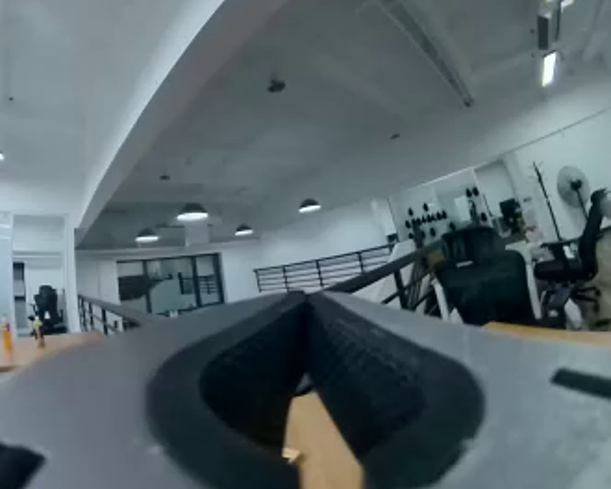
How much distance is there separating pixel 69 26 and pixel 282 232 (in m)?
6.048

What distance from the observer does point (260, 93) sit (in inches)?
137.47

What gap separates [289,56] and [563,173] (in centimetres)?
548.6

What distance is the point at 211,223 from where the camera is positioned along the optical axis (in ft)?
22.118

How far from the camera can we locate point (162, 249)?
6.391m

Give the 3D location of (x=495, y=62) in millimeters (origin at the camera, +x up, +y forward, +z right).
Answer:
(2885, 3503, 3341)

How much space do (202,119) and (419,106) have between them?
13.418ft

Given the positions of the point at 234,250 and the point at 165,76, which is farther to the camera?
the point at 234,250

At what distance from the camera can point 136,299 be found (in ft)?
20.477

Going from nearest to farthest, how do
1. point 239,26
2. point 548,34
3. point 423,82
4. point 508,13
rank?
point 239,26 → point 548,34 → point 508,13 → point 423,82

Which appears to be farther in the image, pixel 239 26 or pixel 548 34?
pixel 548 34

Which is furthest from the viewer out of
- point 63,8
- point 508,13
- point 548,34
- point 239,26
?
point 508,13

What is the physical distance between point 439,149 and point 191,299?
658.6 centimetres

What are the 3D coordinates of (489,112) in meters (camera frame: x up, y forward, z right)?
(2.443, 4.579, 3.798)

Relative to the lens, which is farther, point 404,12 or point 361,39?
point 361,39

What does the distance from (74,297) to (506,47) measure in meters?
8.247

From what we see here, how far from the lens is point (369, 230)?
630.2 cm

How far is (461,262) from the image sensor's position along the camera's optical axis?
128.4 centimetres

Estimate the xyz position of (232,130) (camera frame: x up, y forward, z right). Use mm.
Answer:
(1879, 4370, -1269)

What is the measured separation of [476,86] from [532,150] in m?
1.765

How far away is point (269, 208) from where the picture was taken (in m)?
7.102

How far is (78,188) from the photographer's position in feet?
13.682

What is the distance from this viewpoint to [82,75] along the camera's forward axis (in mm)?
2393
